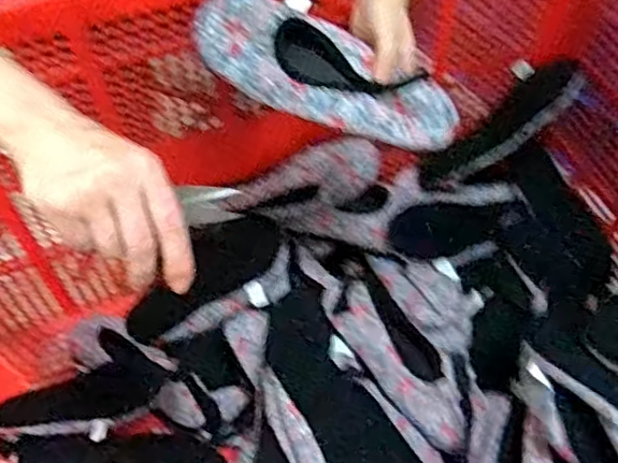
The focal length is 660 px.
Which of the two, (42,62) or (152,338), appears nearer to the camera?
(42,62)

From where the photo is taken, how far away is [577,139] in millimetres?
1003

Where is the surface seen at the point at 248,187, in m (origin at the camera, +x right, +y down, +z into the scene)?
(-0.082, -0.060, 0.902)

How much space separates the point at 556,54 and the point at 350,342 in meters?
0.511

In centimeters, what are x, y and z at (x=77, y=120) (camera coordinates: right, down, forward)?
(-14.4, -6.9, 41.2)

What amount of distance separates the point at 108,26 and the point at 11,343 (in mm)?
535

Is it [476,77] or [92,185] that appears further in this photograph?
[476,77]

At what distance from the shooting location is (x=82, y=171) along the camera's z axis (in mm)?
386

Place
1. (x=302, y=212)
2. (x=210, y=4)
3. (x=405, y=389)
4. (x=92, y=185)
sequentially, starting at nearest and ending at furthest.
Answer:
1. (x=92, y=185)
2. (x=210, y=4)
3. (x=405, y=389)
4. (x=302, y=212)

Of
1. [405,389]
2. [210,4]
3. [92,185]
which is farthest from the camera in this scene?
[405,389]

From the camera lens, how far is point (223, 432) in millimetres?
883

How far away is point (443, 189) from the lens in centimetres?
103.7

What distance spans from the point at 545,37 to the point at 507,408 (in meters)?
0.524

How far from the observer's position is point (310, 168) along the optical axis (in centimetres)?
89.7

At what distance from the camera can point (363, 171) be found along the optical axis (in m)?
0.907

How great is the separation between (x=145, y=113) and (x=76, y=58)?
0.112m

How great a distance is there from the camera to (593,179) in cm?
99.3

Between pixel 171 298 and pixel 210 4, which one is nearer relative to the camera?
pixel 210 4

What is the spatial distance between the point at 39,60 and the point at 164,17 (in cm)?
13.8

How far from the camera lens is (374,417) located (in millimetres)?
832

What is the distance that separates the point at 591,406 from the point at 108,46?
0.638m

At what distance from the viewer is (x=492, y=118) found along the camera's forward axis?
3.319 feet

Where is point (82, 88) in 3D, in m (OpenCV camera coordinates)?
(-0.253, -0.160, 0.739)
